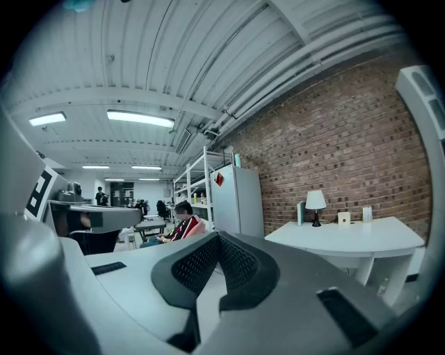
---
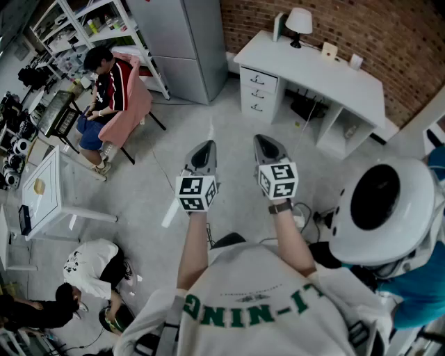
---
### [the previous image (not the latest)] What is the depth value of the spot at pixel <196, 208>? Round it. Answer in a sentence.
From where the picture was taken, the spot at pixel <196, 208> is about 2.4 m away.

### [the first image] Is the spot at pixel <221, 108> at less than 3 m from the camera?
yes

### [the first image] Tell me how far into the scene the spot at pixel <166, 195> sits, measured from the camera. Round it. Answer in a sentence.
The range from the camera to the spot at pixel <166, 195> is 4.6 m.

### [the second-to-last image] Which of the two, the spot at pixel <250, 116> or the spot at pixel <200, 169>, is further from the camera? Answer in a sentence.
Between the spot at pixel <250, 116> and the spot at pixel <200, 169>, the one lying at greater depth is the spot at pixel <200, 169>.

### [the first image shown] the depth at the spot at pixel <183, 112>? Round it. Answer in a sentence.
The estimated depth of the spot at pixel <183, 112> from the camera is 1.8 m.

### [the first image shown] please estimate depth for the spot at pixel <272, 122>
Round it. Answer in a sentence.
The scene depth at the spot at pixel <272, 122> is 1.3 m.

